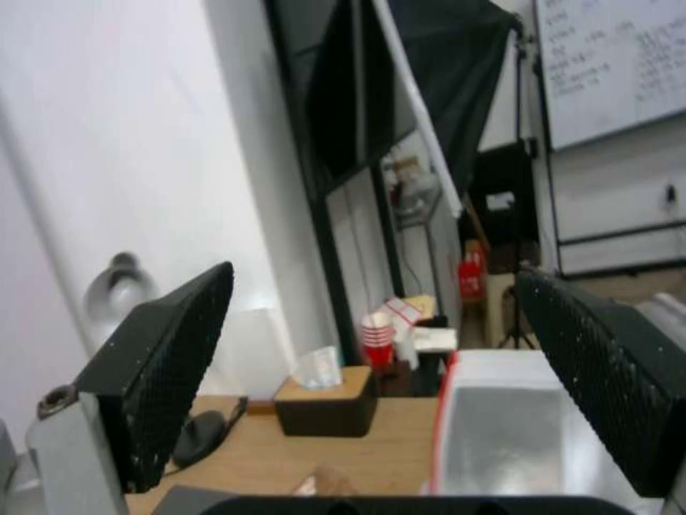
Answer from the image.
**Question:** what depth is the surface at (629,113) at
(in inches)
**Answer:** 76.9 inches.

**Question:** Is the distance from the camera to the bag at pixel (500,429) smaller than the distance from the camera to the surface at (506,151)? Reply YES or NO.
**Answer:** YES.

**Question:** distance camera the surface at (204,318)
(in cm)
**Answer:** 10.0 centimeters.

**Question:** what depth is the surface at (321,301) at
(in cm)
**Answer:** 106.5 centimeters.

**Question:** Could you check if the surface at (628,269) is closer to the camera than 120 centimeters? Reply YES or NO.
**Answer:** NO.

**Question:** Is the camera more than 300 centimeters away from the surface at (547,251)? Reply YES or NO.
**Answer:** NO.

